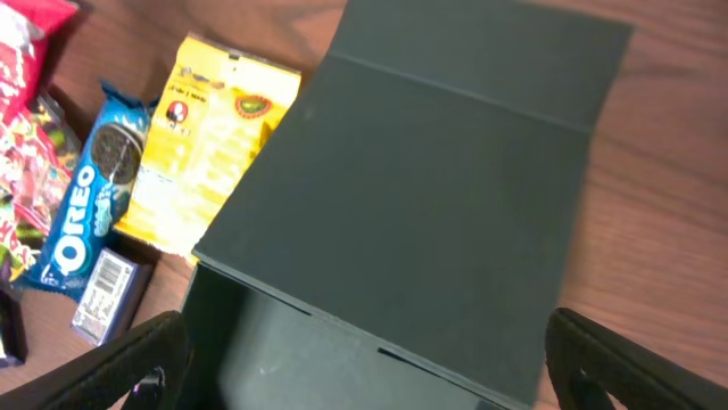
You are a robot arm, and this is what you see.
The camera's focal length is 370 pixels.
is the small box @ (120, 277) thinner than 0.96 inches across Nope.
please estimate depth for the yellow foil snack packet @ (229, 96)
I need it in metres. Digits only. 0.279
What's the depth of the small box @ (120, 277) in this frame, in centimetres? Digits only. 29.8
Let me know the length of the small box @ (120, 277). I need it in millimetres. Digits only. 76
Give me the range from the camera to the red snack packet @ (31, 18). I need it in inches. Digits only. 12.6
